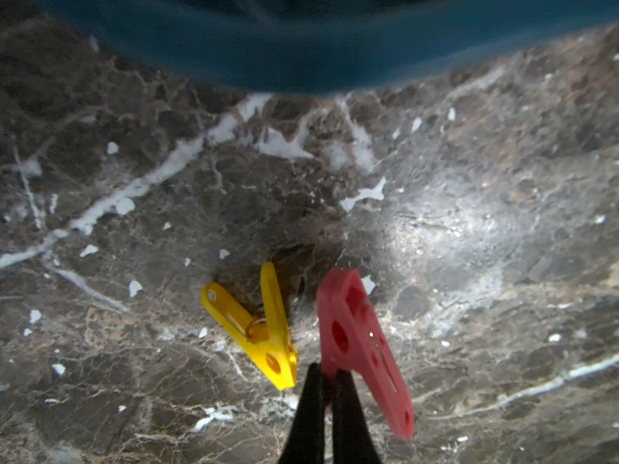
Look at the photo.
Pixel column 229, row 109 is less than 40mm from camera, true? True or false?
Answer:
false
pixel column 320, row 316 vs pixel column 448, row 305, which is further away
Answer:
pixel column 448, row 305
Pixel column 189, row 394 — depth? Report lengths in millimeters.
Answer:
141mm
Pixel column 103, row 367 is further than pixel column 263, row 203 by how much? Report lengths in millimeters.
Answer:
38mm
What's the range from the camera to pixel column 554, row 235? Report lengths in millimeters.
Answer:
96mm
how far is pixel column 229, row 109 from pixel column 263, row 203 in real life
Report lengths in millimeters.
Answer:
33mm
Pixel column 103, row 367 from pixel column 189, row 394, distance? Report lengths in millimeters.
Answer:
44mm
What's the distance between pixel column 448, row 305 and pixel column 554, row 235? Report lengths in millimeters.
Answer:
47mm
